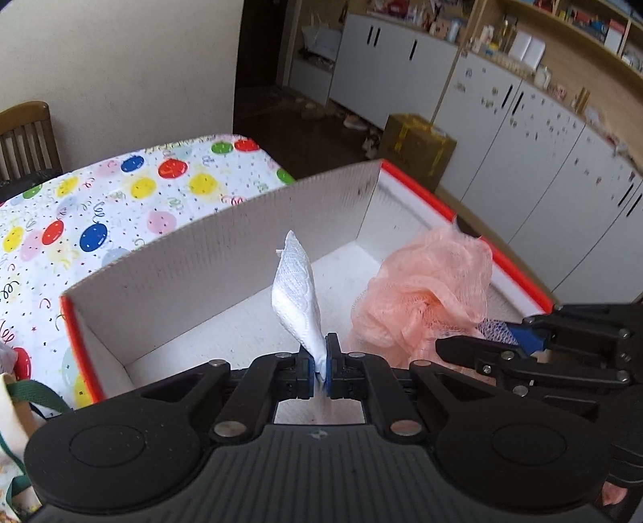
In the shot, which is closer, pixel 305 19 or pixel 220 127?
pixel 220 127

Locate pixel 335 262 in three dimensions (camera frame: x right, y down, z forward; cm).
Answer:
(1.8, -0.6, 31.3)

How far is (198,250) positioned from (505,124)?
1695 mm

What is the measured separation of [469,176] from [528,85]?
0.684 meters

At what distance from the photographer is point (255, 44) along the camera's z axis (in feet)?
7.080

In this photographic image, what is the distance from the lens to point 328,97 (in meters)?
2.252

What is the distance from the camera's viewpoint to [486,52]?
3.938 feet

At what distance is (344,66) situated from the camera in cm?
194.8

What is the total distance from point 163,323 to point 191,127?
110.6 centimetres

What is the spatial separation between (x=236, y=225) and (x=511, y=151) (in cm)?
165.7

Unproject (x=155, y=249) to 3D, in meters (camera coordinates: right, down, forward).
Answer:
(-0.096, -0.011, 0.158)

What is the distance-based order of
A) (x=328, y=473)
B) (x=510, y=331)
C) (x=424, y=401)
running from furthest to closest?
(x=510, y=331) → (x=424, y=401) → (x=328, y=473)

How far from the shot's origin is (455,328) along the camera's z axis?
15.0 cm

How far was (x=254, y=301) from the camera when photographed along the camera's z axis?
0.265 meters

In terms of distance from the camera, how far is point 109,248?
270mm

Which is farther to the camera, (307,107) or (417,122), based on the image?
(307,107)

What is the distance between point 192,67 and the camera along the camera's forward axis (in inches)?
33.49
